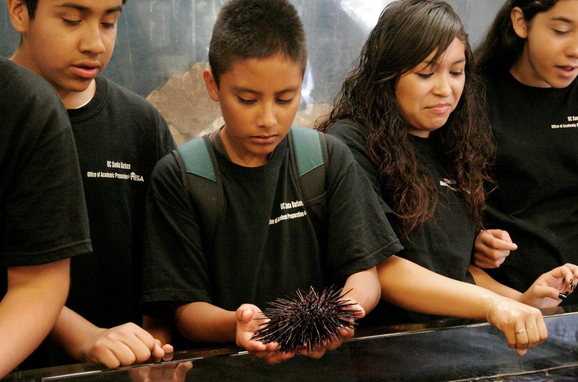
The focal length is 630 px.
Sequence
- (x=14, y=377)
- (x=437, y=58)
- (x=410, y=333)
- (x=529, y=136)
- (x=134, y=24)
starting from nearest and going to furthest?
(x=14, y=377) < (x=410, y=333) < (x=437, y=58) < (x=529, y=136) < (x=134, y=24)

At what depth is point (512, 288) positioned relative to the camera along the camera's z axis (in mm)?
1850

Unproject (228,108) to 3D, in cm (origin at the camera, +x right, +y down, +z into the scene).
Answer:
(-13, -17, 132)

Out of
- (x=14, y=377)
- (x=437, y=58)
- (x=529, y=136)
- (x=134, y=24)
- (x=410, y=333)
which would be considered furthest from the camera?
(x=134, y=24)

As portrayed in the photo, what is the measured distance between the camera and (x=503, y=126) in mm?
1879

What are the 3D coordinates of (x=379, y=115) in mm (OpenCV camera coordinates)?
(235, -196, 1644)

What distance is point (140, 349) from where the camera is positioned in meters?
1.10

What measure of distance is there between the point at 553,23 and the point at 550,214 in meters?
0.56

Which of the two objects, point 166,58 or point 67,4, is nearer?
point 67,4

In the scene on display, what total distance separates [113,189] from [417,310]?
0.77 meters

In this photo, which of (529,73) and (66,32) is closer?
(66,32)

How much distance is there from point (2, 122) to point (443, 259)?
105 cm

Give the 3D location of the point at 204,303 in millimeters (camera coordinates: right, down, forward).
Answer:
(-178, 237, 1328)

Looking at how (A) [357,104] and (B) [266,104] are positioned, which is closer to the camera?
(B) [266,104]

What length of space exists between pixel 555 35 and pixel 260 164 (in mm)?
1028

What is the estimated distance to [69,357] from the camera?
1253 mm

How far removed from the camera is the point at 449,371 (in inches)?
47.8

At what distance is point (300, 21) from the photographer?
1419 millimetres

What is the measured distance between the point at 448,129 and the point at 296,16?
1.89 ft

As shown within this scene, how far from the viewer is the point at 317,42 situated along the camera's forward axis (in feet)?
8.98

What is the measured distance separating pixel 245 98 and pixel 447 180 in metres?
0.66

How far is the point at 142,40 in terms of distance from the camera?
2.47 meters

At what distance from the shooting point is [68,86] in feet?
4.49
